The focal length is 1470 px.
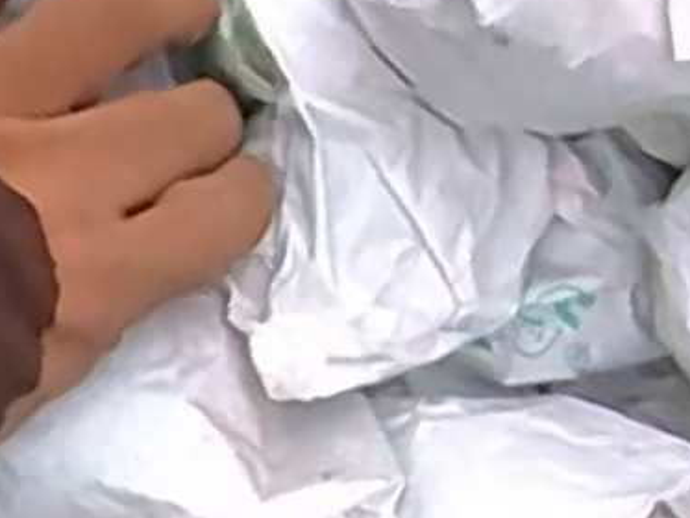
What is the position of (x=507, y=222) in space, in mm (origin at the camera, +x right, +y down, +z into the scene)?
(42, -9, 374)

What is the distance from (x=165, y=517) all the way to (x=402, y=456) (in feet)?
0.190

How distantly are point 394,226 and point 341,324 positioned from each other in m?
0.029

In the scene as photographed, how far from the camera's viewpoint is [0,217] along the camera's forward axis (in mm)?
302

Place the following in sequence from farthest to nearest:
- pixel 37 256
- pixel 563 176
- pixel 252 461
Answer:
pixel 563 176, pixel 252 461, pixel 37 256

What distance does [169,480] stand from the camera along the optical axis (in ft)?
1.071

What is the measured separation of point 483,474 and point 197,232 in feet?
0.282

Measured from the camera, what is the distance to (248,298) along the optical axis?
1.168ft

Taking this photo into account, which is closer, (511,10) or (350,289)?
(511,10)

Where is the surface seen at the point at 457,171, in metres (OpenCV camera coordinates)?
(0.028, -0.022, 0.364)

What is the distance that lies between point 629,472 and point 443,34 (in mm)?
110

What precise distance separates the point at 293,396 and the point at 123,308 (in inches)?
1.91

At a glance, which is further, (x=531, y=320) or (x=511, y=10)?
(x=531, y=320)

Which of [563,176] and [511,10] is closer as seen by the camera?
[511,10]

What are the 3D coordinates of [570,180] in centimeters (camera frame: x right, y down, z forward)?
(6.0, -2.1, 38.7)

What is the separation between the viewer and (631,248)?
0.390 meters

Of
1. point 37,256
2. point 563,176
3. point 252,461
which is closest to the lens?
point 37,256

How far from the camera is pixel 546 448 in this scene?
347 mm

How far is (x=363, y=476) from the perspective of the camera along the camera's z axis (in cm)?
33.8

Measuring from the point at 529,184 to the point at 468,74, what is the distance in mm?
49

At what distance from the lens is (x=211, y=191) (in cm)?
32.8

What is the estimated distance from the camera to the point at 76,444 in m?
0.329

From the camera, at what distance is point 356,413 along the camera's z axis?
0.360 metres
